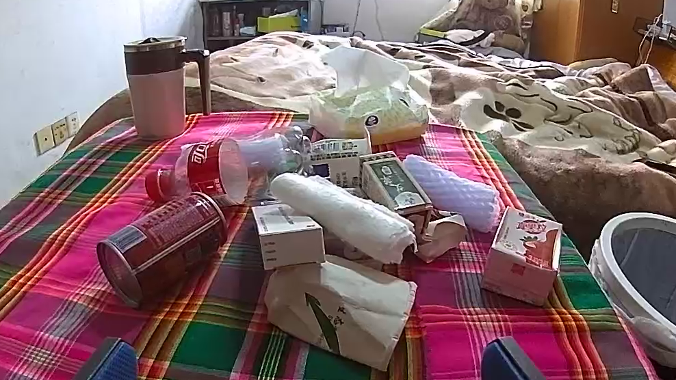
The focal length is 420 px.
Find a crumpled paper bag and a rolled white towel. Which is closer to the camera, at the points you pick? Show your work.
Crumpled paper bag: at (341, 308), depth ≈ 23.0 cm
Rolled white towel: at (344, 212), depth ≈ 26.0 cm
Comparison: 23.0 < 26.0
Closer to the camera: crumpled paper bag
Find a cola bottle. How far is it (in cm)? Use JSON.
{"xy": [196, 167], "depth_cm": 34.0}
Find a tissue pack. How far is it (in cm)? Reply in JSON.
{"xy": [371, 109], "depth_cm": 49.3}
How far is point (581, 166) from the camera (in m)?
0.660
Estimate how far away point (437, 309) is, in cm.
26.7
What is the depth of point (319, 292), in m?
0.237
